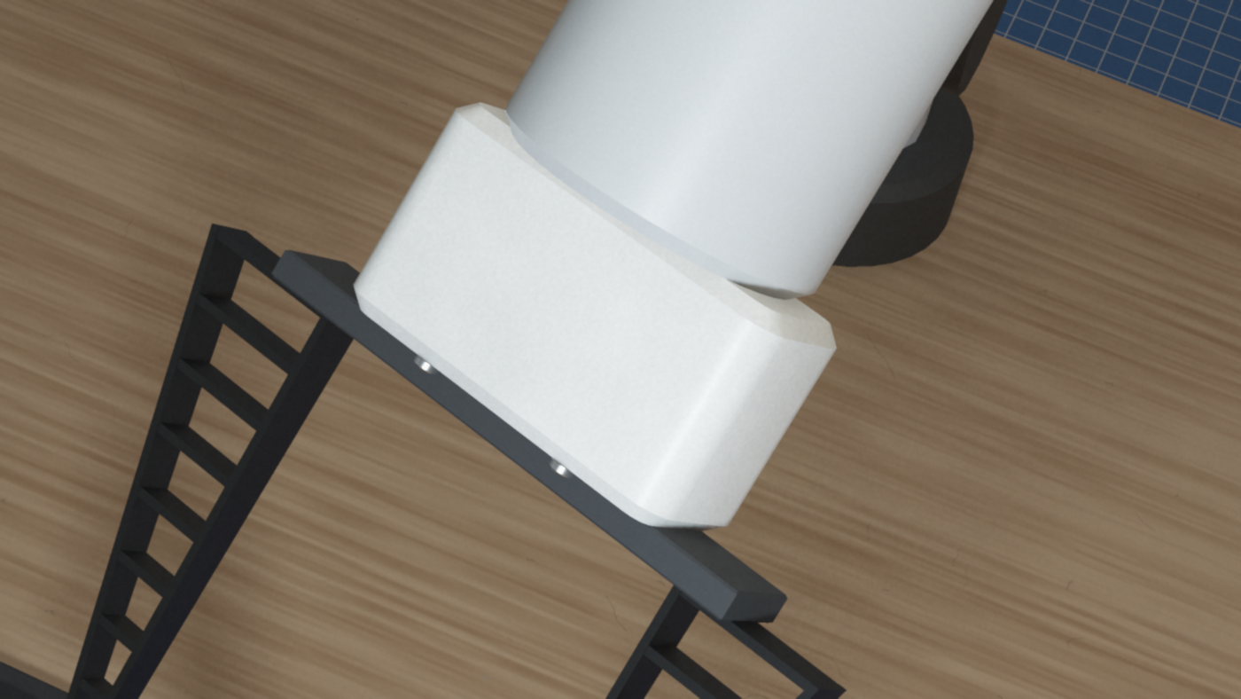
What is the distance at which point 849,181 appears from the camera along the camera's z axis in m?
0.577

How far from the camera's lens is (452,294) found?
0.597 metres

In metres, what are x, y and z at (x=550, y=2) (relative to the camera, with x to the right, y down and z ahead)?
(-0.023, -0.113, 1.103)

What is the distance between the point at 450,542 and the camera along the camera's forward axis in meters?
0.933

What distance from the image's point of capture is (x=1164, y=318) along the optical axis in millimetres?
1050

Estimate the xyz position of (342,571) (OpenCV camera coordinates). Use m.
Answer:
(-0.076, 0.060, 0.919)

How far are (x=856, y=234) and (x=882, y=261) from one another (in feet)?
0.054

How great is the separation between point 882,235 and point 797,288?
447 millimetres

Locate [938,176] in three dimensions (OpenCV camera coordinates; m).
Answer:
(0.097, -0.052, 1.025)

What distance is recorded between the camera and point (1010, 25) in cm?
254.0

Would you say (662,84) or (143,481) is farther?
(143,481)

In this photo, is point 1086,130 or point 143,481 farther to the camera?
point 1086,130

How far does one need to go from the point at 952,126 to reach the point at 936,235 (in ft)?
0.113

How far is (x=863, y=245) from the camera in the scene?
102.8cm

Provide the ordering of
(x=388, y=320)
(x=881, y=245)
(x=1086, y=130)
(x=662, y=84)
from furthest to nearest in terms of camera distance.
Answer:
(x=1086, y=130), (x=881, y=245), (x=388, y=320), (x=662, y=84)

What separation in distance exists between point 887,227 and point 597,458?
456 millimetres

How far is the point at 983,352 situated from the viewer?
1.024 m

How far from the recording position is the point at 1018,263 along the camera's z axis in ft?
3.461

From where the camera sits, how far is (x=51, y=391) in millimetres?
945

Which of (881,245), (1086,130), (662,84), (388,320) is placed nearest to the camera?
(662,84)

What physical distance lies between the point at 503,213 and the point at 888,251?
45.2 cm

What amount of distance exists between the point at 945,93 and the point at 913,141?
0.028m

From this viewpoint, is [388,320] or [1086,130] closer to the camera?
[388,320]
